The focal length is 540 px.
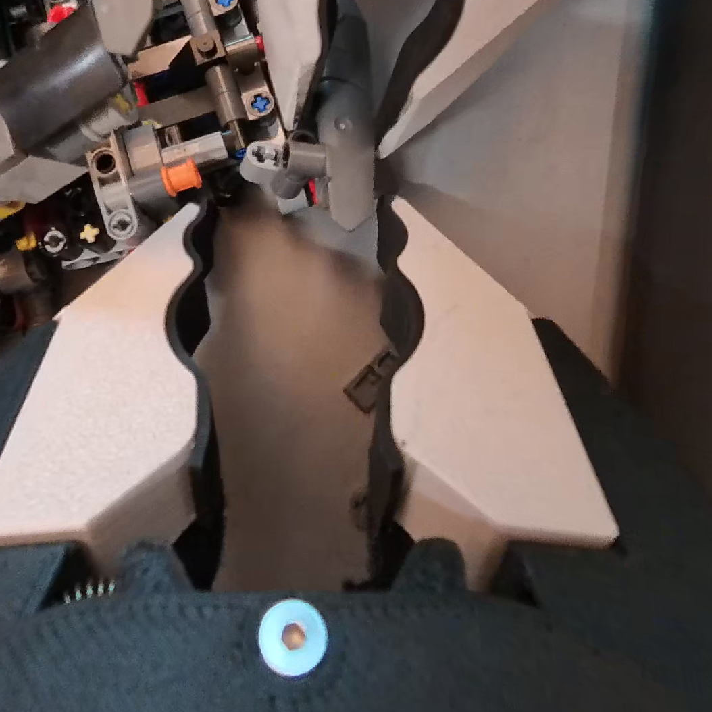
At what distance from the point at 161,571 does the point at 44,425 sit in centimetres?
2.8

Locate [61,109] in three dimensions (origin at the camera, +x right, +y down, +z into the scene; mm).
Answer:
(-48, -40, 78)

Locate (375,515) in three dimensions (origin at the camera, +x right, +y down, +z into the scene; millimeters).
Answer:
(3, 38, 147)

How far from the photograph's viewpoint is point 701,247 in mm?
139

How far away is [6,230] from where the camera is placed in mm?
114

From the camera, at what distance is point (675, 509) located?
2.85 inches

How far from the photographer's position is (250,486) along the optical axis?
0.147 metres

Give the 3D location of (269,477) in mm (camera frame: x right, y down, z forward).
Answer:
(-24, 30, 148)

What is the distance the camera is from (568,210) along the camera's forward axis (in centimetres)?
15.4

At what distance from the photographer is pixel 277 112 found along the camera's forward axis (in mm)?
123

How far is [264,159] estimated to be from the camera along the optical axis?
0.120 meters

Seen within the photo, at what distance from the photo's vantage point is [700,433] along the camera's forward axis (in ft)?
0.450

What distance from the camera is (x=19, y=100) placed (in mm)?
78
